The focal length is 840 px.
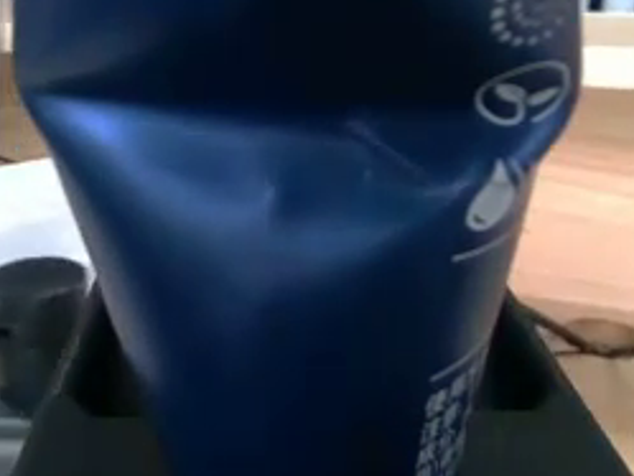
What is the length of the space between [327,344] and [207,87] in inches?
0.75

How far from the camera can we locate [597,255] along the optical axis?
1.714 ft

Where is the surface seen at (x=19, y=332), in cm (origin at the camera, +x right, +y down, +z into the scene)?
(-8.5, 2.7, 23.1)

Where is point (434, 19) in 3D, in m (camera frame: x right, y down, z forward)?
(0.007, -0.013, 0.051)

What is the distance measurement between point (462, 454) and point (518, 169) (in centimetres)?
3.4

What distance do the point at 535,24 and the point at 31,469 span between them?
56 millimetres

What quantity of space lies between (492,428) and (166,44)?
51 millimetres

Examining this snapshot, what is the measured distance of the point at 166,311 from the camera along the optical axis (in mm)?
57

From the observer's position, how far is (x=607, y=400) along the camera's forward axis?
44.6cm

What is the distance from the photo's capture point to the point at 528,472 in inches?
3.07

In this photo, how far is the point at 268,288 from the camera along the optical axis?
0.05 metres

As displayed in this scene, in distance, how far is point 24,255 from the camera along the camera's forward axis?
0.28m

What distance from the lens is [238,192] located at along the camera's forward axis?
5.2cm

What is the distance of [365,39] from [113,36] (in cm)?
1.5

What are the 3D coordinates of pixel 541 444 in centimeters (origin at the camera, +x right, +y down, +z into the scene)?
(2.0, 1.9, 8.1)

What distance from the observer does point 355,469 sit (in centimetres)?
6.5

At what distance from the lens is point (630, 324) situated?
20.39 inches
